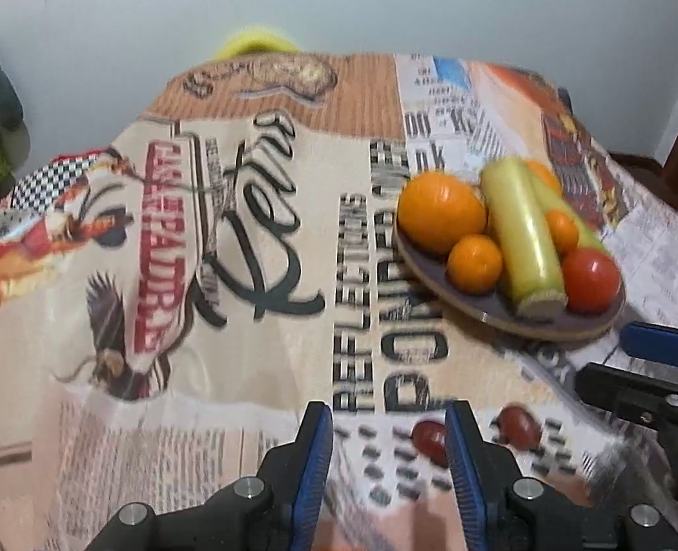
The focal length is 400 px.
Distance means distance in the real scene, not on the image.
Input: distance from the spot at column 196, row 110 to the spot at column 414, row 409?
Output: 0.414 meters
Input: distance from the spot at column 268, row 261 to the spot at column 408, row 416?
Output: 0.149 meters
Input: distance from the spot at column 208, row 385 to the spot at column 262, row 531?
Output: 0.152 meters
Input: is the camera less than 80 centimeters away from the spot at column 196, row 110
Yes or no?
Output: yes
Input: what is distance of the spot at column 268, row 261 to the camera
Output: 0.286 meters
